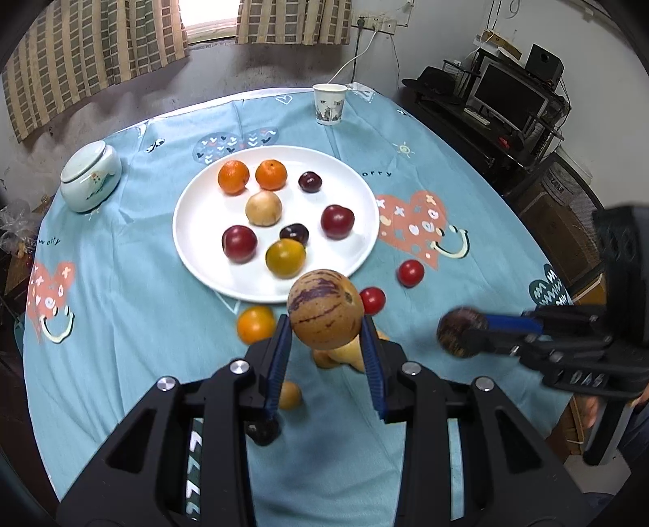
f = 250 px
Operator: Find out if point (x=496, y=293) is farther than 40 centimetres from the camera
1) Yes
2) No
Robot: 2) No
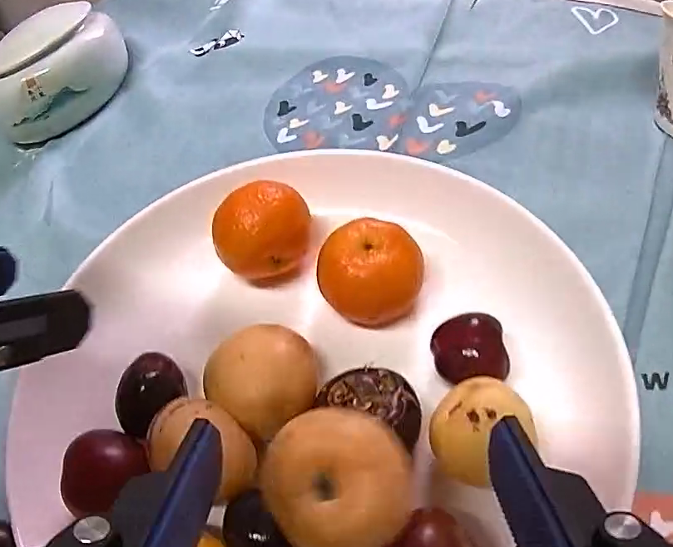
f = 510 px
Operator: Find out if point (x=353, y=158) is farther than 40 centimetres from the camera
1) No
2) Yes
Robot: 1) No
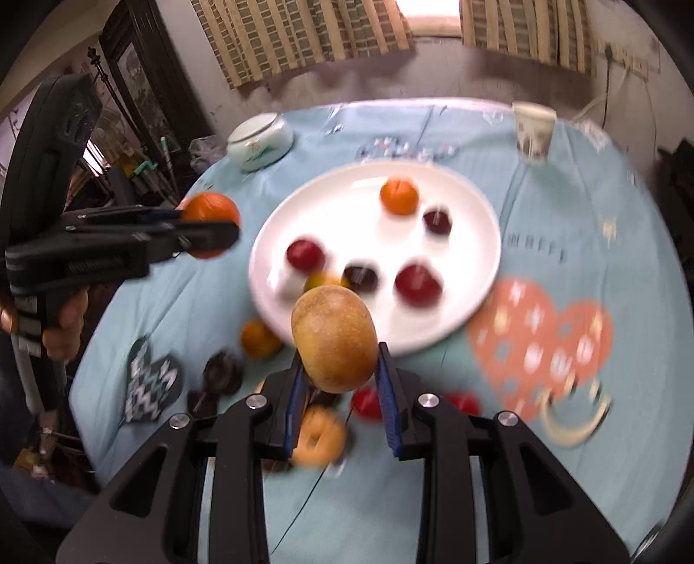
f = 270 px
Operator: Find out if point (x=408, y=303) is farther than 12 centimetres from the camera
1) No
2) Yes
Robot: 2) Yes
